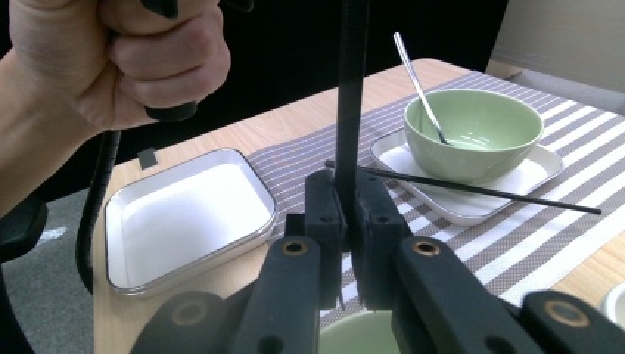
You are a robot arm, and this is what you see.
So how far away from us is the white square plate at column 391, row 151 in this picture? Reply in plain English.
It's 0.39 m away.

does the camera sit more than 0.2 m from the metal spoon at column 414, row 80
Yes

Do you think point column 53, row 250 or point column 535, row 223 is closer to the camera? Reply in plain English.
Closer: point column 535, row 223

